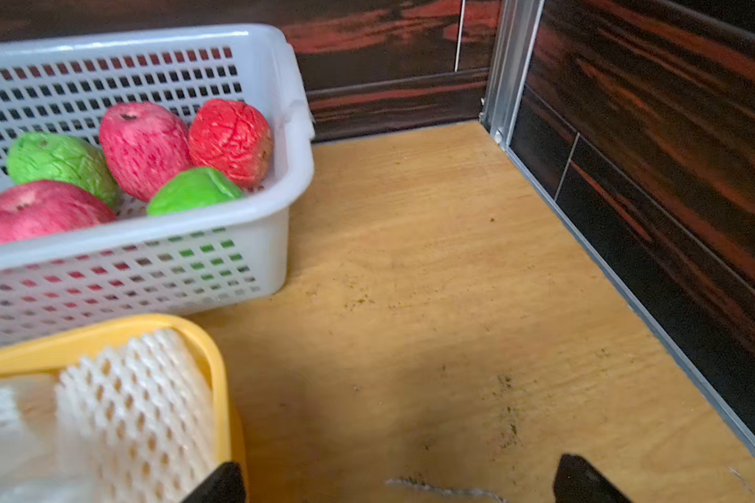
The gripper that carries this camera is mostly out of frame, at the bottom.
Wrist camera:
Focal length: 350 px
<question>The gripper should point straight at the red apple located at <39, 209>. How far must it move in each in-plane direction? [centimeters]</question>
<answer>Left: 21.1 cm, then up: 2.7 cm</answer>
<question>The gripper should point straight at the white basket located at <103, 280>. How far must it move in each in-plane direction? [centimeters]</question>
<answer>Left: 15.7 cm, then up: 0.1 cm</answer>
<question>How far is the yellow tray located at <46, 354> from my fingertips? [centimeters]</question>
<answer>~18.2 cm</answer>
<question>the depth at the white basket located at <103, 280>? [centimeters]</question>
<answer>~19.0 cm</answer>
